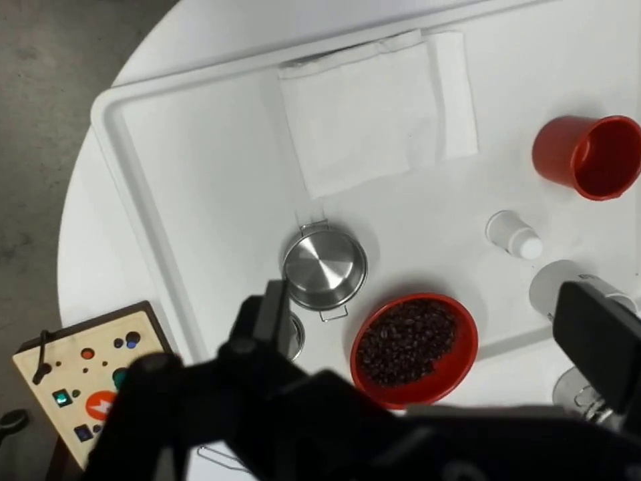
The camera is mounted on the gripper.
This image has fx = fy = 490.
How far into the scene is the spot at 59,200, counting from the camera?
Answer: The depth is 119.1 centimeters.
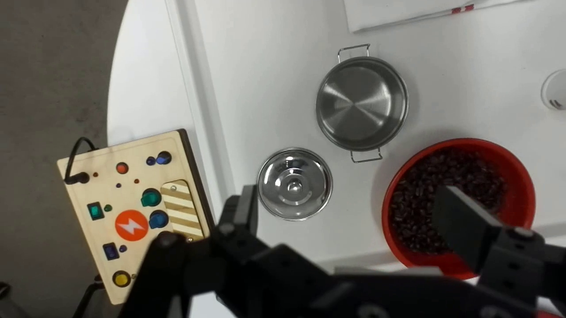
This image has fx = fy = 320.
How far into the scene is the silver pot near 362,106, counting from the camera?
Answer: The depth is 37.7 centimeters.
